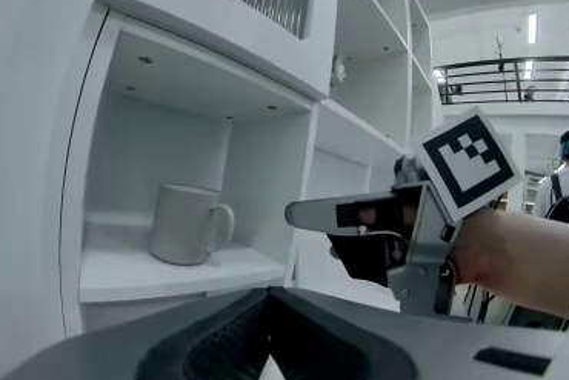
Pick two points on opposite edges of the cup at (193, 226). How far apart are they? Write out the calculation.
True span ≈ 9.7 cm
Endpoints: (154, 220), (233, 233)
Span in pixels = sqrt((233 - 154)^2 + (233 - 220)^2) = 80 px
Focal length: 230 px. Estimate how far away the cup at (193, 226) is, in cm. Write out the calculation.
Distance = focal length * true span / span in pixels = 230 * 9.7 / 80 = 27.9 cm
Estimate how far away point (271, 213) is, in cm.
35.8
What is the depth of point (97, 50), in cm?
15.6
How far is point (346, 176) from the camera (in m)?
0.826
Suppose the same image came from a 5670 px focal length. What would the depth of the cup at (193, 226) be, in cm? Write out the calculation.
Distance = focal length * true span / span in pixels = 5670 * 9.7 / 80 = 687.5 cm
